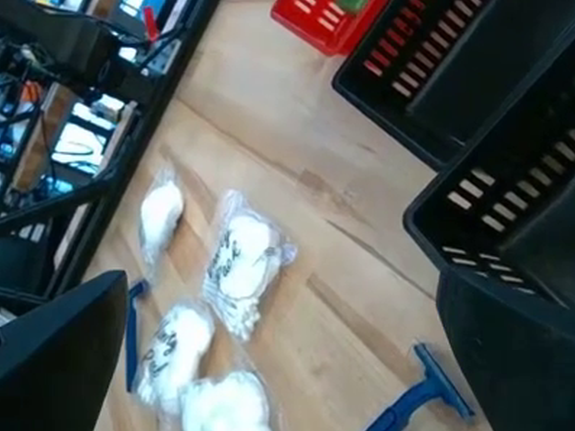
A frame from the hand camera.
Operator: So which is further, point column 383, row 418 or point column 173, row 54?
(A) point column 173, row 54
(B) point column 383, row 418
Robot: (A) point column 173, row 54
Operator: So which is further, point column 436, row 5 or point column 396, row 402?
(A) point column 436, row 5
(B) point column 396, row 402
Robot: (A) point column 436, row 5
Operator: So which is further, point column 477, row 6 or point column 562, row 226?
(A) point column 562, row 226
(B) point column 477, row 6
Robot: (B) point column 477, row 6
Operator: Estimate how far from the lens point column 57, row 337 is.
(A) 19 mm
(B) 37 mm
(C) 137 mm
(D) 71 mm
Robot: (D) 71 mm
